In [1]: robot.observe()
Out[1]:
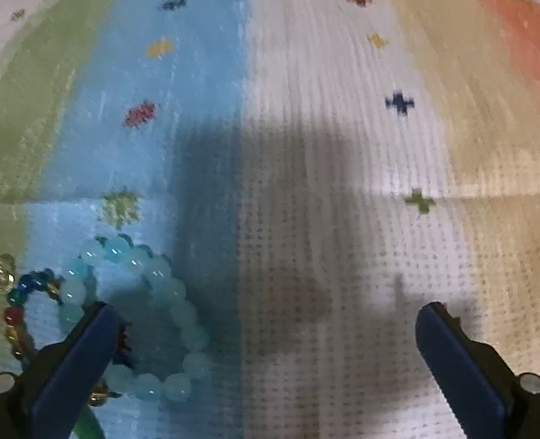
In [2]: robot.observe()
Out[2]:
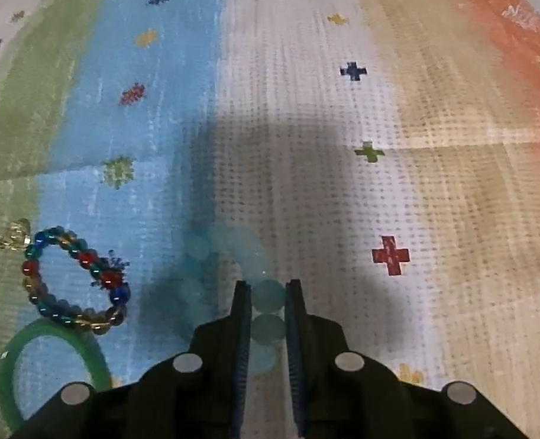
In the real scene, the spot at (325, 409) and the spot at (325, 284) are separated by 10 cm, point to point.
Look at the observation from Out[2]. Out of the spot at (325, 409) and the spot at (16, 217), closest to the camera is the spot at (325, 409).
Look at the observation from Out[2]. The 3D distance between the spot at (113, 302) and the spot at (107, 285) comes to 1 cm.
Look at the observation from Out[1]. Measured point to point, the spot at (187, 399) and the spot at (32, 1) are 40 cm apart.
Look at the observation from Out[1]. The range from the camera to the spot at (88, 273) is 15 cm.
